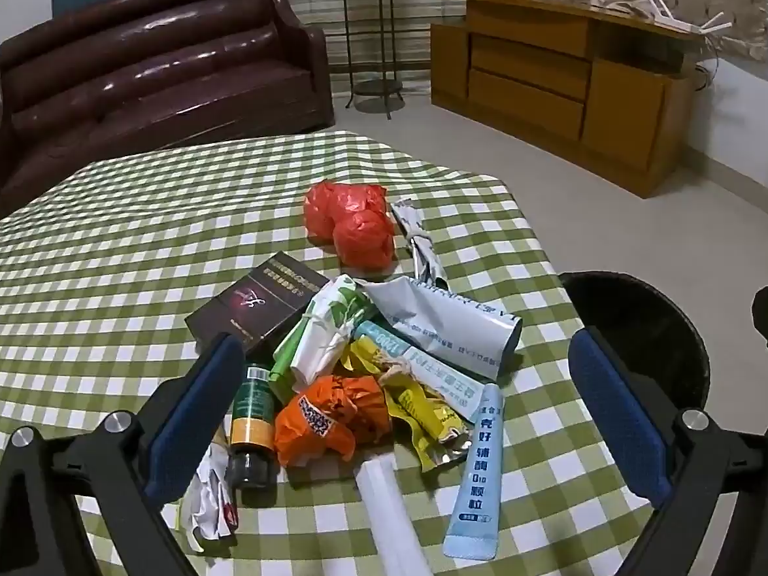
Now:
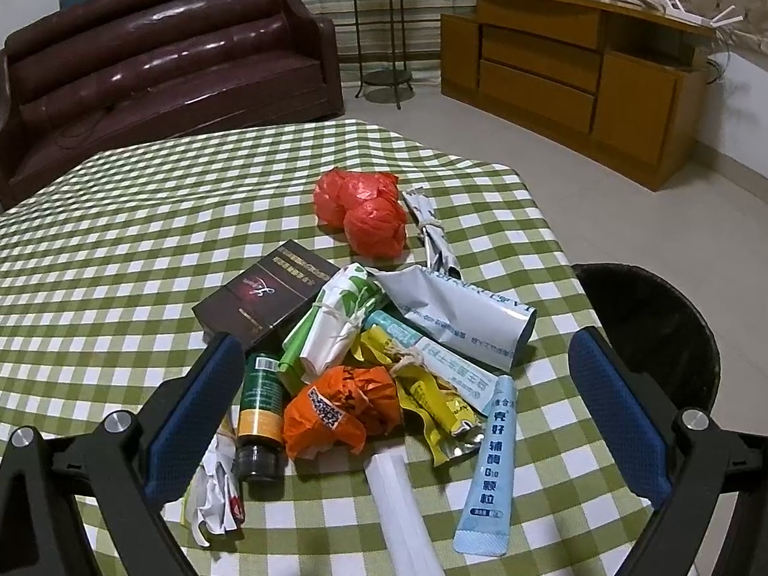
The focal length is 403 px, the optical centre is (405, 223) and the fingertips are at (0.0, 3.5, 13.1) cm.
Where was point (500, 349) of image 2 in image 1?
[487, 358]
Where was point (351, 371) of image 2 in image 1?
[340, 381]
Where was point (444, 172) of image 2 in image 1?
[432, 184]
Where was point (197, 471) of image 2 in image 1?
[193, 477]
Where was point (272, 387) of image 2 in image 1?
[263, 396]
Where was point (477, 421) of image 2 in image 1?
[464, 428]
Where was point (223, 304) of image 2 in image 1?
[215, 315]
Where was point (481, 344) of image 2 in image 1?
[468, 353]
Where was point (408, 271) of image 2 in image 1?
[396, 281]
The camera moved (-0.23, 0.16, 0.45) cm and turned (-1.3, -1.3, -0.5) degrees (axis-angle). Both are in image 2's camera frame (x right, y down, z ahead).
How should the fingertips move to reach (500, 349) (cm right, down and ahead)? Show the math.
In image 1: (487, 358)
Lens distortion: small
With the camera's turn undone = (487, 358) rotated by (1.3, 1.3, 0.5) degrees = (495, 349)
Parallax in x = 495 - 500 = -5 px, too small to triangulate
Depth ≈ 18.8 cm
Right of the camera ≈ 4.7 cm
Down from the camera ≈ 6.2 cm
Offset = (right, down, depth) - fingertips = (4.7, 6.2, 18.8) - (0.0, 3.5, 13.1) = (4.7, 2.7, 5.7) cm
Between the fingers? no
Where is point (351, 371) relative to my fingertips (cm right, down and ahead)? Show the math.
In image 1: (340, 381)
Lens distortion: small
With the camera's turn undone = (340, 381) rotated by (1.3, 1.3, 0.5) degrees = (349, 370)
Parallax in x = 349 - 351 = -2 px, too small to triangulate
Depth ≈ 16.8 cm
Right of the camera ≈ -2.4 cm
Down from the camera ≈ 6.5 cm
Offset = (right, down, depth) - fingertips = (-2.4, 6.5, 16.8) - (0.0, 3.5, 13.1) = (-2.4, 3.0, 3.7) cm
Between the fingers? no
